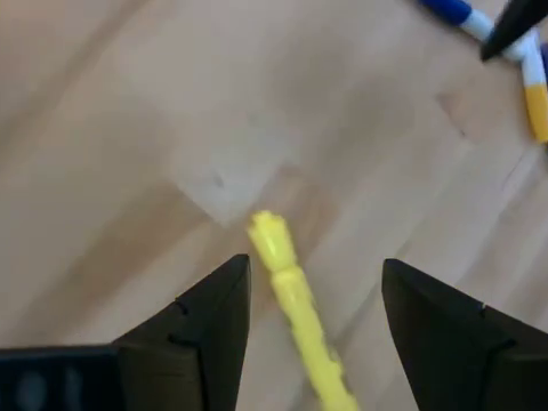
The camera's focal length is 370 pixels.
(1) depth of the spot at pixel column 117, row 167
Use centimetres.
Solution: About 16 centimetres.
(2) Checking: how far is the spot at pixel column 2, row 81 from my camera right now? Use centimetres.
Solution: About 15 centimetres.
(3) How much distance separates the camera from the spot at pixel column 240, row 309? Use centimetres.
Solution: About 9 centimetres.
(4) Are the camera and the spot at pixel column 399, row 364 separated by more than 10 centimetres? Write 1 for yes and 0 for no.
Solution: 1
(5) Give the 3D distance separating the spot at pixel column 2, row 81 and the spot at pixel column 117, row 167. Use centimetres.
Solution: About 5 centimetres.
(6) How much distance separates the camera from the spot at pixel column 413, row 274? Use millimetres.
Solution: About 91 millimetres.
